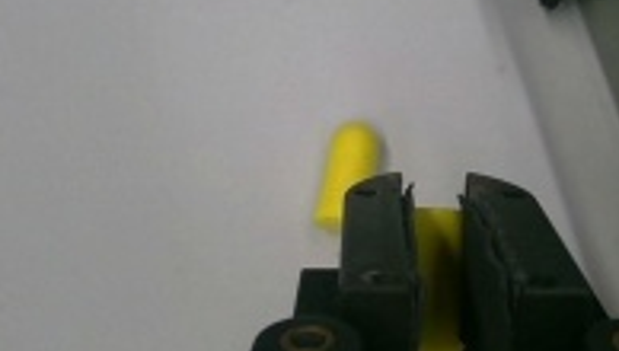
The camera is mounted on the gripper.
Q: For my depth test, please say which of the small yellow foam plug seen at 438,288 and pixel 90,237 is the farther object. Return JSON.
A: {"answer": "pixel 90,237"}
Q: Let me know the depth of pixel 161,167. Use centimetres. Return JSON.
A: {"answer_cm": 17}
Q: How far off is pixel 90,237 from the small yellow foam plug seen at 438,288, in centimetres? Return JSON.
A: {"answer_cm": 10}
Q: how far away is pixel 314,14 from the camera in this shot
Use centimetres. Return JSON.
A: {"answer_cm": 17}
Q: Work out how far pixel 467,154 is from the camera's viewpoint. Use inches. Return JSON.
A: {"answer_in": 6}
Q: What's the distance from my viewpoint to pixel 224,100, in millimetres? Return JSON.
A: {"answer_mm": 169}
